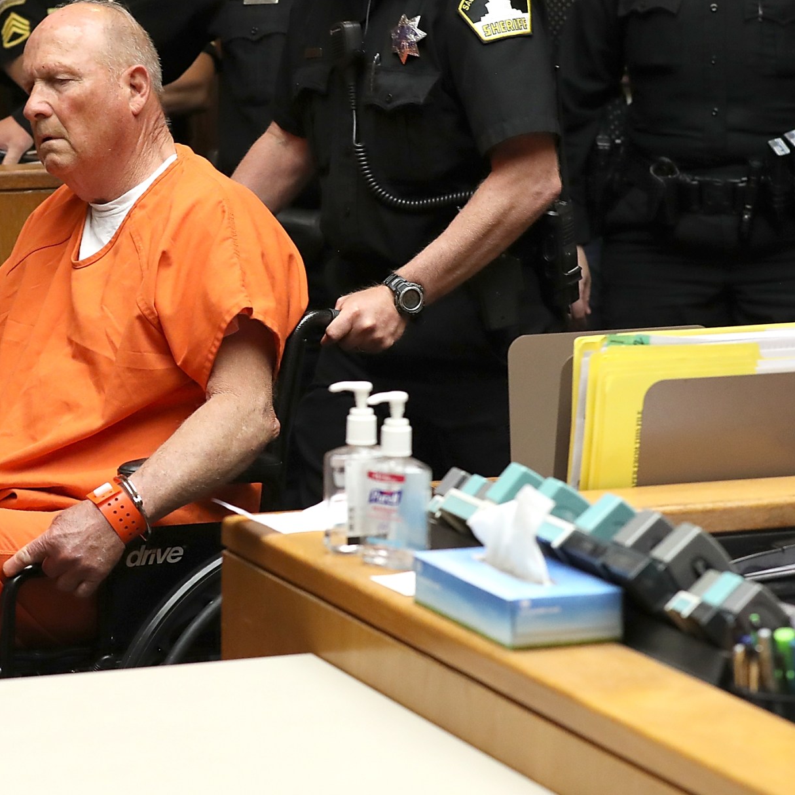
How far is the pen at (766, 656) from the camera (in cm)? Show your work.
Opposite edges: (765, 627), (770, 693)
True span across the line of sight ~ 6.7 cm
Span in the image = sqrt((770 - 765)**2 + (693 - 627)**2) = 66 px
Focal length ~ 3790 px
Distance = focal length * true span / span in the image = 3790 * 6.7 / 66 = 384.7 cm
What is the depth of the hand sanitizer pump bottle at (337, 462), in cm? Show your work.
Opposite edges: (356, 381), (343, 553)
True span across the line of sight ~ 22.7 cm
Span in the image = sqrt((356 - 343)**2 + (553 - 381)**2) = 172 px
Distance = focal length * true span / span in the image = 3790 * 22.7 / 172 = 500.2 cm
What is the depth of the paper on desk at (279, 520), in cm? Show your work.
Opposite edges: (211, 502), (347, 504)
True span across the line of sight ~ 18.8 cm
Span in the image = sqrt((347 - 211)**2 + (504 - 502)**2) = 136 px
Distance = focal length * true span / span in the image = 3790 * 18.8 / 136 = 523.9 cm
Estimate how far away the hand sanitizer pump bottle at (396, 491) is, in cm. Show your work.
Opposite edges: (403, 390), (394, 569)
True span across the line of sight ~ 22.2 cm
Span in the image = sqrt((403 - 394)**2 + (569 - 390)**2) = 179 px
Distance = focal length * true span / span in the image = 3790 * 22.2 / 179 = 470.0 cm
